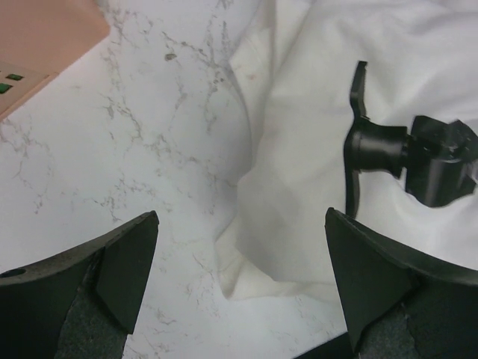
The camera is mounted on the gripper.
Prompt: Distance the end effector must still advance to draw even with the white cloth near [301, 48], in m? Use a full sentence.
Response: Measured along the approach axis, the fingertips are short of the white cloth near [301, 48] by 0.121m.

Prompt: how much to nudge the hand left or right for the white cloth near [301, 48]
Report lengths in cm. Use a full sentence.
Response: Relative to the jaws, the side-to-side position of the white cloth near [301, 48] is 4.3cm to the right.

